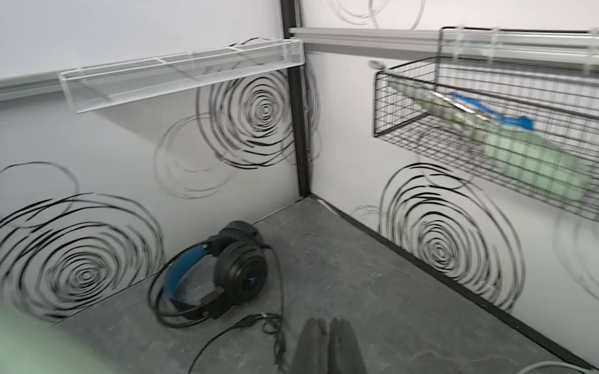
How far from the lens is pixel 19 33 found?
20.66 inches

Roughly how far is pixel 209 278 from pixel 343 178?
393 mm

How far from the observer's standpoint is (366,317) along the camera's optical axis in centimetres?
57.4

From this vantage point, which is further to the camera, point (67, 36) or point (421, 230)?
point (421, 230)

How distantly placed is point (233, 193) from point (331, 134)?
0.965 ft

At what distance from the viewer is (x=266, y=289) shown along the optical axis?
0.656 meters

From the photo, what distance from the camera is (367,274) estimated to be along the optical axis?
654 mm

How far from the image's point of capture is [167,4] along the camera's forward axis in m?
0.624

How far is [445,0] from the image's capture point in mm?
471

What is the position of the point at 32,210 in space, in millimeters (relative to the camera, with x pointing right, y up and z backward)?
(-474, -36, -626)

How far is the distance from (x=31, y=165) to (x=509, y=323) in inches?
34.09

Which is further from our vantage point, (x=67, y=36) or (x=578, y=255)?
(x=67, y=36)

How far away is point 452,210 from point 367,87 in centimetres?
29.9

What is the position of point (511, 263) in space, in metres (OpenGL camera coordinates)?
(0.369, -0.123, -0.544)

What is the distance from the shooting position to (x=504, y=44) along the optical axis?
0.391 m

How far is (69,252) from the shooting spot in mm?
683

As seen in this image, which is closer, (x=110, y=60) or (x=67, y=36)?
(x=67, y=36)
